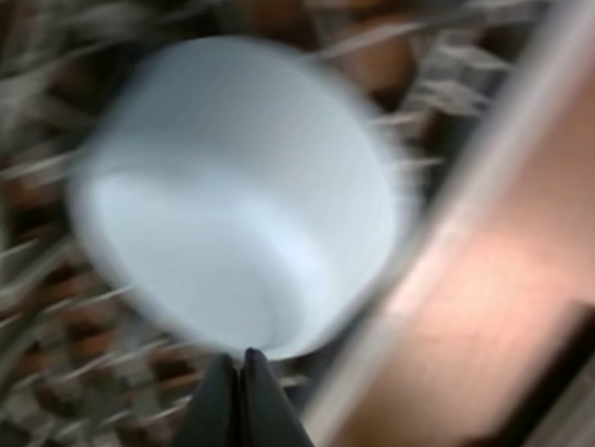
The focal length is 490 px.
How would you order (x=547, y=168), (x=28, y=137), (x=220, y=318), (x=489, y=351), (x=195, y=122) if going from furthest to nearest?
(x=489, y=351) > (x=547, y=168) > (x=28, y=137) > (x=220, y=318) > (x=195, y=122)

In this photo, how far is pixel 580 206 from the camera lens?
26.4 cm

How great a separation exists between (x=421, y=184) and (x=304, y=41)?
8.5cm

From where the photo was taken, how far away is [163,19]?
0.214m

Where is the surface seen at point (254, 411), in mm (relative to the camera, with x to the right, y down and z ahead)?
(-6, 26, 69)

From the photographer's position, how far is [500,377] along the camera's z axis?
0.972 ft

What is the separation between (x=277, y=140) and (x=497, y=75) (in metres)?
0.133

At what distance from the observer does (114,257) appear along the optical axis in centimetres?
17.7

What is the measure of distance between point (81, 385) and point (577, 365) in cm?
27.4

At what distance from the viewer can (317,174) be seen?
5.38 inches

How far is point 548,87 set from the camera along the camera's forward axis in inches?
8.47

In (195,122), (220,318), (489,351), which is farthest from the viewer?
(489,351)

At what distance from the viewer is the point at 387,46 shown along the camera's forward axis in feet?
0.751

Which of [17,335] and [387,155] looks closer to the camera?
[387,155]

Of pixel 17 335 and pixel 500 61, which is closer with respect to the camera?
pixel 500 61

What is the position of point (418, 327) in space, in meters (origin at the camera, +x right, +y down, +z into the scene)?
(0.065, 0.057, 0.283)

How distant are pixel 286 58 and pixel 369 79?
9.8 centimetres

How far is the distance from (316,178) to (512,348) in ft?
0.677

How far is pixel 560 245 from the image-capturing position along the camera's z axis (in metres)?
0.271

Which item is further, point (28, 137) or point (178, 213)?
point (28, 137)

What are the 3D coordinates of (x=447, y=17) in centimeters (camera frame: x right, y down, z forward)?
(6.4, -9.0, 22.3)

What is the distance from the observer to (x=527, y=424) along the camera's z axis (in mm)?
297

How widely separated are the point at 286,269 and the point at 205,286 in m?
0.035
